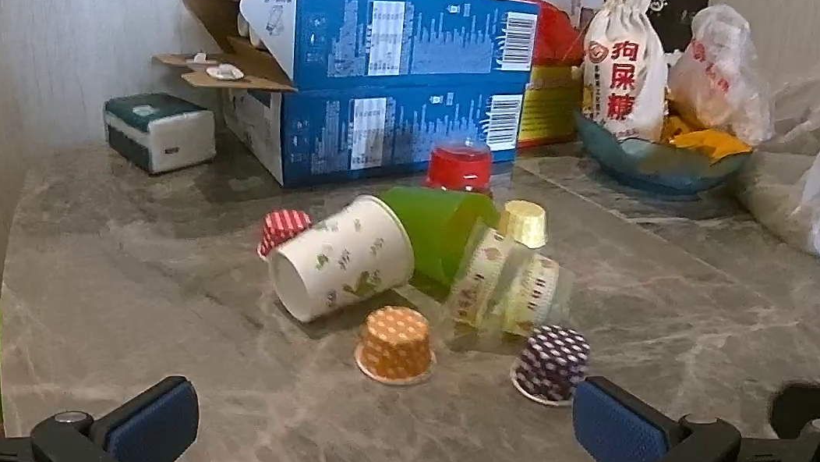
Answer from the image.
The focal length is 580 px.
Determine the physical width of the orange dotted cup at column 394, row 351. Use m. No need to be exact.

0.04

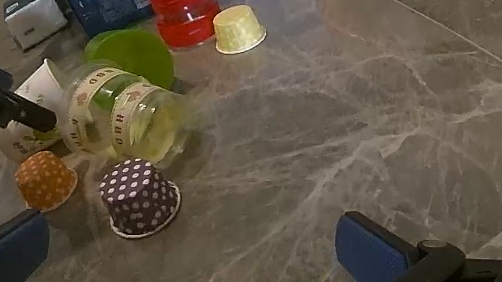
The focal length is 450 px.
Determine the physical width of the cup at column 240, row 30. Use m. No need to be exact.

0.04

